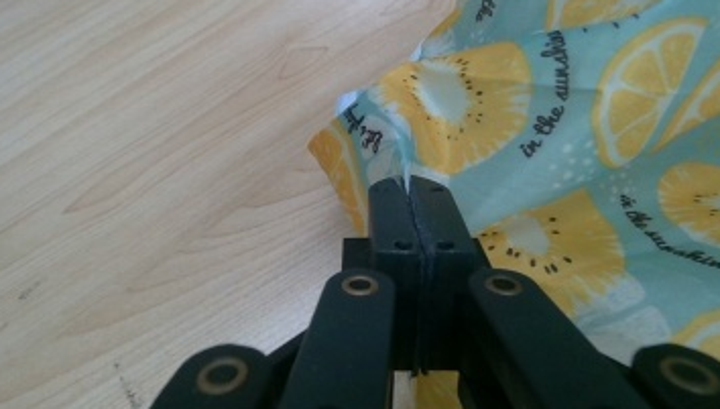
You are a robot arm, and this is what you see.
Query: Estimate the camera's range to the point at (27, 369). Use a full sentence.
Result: From the lens, the point at (27, 369) is about 18.9 cm away.
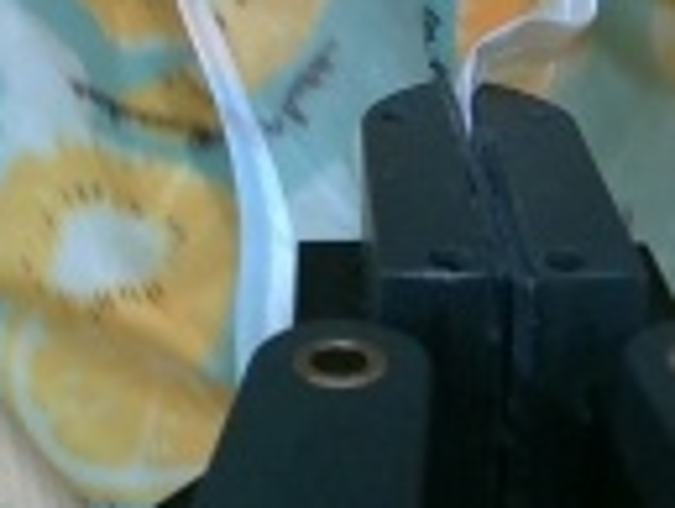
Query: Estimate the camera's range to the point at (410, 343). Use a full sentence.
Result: From the lens, the point at (410, 343) is about 7.5 cm away.
